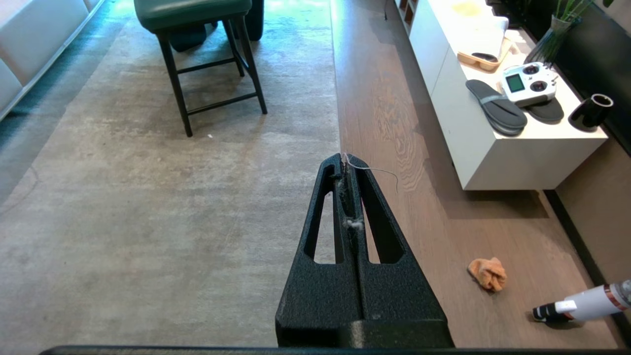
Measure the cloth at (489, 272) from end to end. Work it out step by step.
Actual span ≈ 11.0 cm
Endpoints: (478, 283), (501, 262)
Apparent span = √((501 − 478)² + (283 − 262)²) = 31 px
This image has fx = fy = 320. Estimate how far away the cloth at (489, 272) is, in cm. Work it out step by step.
Depth = focal length × actual span ÷ apparent span = 320 × 11.0 ÷ 31 = 113.5 cm
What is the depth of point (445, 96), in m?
1.457
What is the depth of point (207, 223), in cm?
130.1
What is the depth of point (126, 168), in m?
1.471
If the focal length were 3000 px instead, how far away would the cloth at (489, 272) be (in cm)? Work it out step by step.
Depth = focal length × actual span ÷ apparent span = 3000 × 11.0 ÷ 31 = 1064.5 cm
